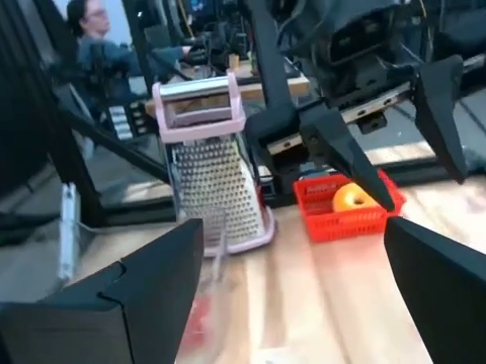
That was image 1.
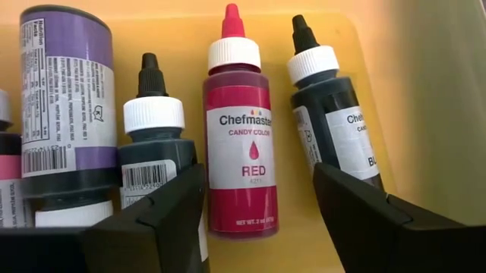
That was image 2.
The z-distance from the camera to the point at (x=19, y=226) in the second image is 9 centimeters.
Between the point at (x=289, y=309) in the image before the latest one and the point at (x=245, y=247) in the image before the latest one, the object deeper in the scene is the point at (x=245, y=247) in the image before the latest one.
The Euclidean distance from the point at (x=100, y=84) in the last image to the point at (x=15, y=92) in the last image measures 6 centimeters.
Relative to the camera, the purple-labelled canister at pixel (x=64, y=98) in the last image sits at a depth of 10 centimeters.
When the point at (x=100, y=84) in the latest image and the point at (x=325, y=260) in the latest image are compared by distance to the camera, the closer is the point at (x=100, y=84) in the latest image.
